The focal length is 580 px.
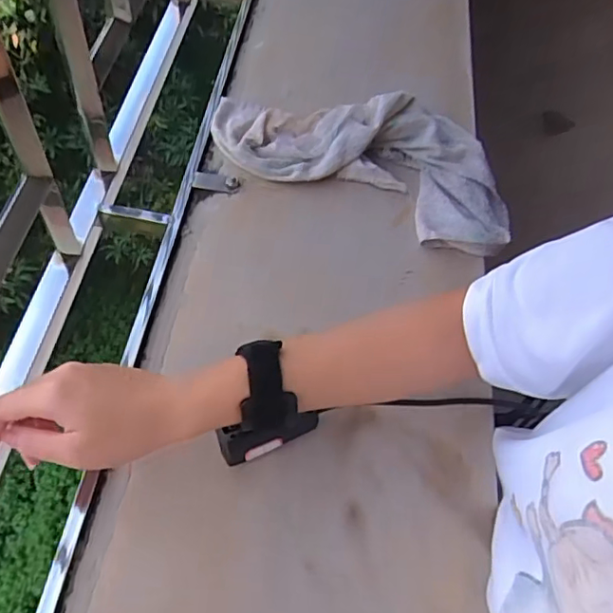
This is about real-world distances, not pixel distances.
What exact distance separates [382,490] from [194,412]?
15.8cm

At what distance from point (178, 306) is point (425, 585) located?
0.286 meters

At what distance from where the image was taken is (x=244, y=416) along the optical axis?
363mm

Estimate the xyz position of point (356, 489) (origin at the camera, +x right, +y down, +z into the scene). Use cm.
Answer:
(3.6, 13.3, 42.2)

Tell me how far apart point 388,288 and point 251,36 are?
0.417m

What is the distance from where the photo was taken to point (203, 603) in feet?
1.216

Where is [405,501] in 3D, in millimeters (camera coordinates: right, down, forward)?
(71, 141, 420)

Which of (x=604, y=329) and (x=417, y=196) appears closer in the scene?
(x=604, y=329)

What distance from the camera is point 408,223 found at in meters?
0.563

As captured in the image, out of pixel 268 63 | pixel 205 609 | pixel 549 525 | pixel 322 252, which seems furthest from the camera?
pixel 268 63

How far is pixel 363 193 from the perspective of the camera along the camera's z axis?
0.585m

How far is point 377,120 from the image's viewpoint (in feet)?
1.916

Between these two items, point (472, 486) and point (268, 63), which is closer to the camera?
point (472, 486)

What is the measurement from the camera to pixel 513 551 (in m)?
0.363

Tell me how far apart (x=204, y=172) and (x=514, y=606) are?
0.460 meters

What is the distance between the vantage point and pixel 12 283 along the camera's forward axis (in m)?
0.487

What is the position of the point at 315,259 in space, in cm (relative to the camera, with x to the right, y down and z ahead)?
(0.8, -4.4, 54.1)

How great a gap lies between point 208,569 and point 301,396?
0.434 feet

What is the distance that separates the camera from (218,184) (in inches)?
22.81

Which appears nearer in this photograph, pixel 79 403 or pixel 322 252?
pixel 79 403

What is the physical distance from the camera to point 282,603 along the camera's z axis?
1.228 ft

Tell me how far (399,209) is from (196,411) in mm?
316

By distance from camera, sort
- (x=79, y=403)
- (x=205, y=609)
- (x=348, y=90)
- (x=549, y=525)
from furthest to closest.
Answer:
(x=348, y=90), (x=205, y=609), (x=79, y=403), (x=549, y=525)
